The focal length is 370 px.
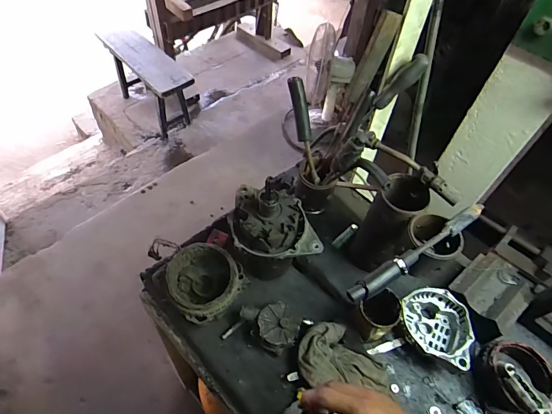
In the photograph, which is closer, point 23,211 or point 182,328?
point 182,328

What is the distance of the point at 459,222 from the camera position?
0.59m

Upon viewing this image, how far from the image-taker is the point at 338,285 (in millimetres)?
792

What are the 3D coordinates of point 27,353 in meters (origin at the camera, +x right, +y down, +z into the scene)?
(-1.001, 0.591, 1.477)

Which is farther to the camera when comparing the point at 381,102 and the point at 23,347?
the point at 23,347

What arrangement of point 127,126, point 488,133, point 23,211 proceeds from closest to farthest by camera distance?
1. point 488,133
2. point 23,211
3. point 127,126

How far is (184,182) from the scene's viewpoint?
6.790ft

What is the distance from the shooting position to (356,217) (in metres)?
0.91

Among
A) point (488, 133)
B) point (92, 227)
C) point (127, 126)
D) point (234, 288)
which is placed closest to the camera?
point (234, 288)

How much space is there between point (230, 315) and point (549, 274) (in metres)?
0.83

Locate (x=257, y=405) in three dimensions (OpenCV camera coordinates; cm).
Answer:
(-3.3, 35.5, 65.9)

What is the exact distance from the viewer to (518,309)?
70.4 cm

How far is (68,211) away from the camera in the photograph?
2242 millimetres

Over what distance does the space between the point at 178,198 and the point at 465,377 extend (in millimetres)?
1665

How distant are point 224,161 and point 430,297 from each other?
5.159 ft

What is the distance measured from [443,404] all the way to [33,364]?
152.2 centimetres

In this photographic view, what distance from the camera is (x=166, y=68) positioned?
7.971ft

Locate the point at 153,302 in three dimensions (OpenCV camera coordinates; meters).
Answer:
(-0.259, 0.201, 0.776)

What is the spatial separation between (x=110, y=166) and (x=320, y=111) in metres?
1.48

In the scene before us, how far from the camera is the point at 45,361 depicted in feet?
4.85

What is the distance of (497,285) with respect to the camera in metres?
0.72

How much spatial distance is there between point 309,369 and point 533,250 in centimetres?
75.1

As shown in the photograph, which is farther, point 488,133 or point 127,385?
point 127,385
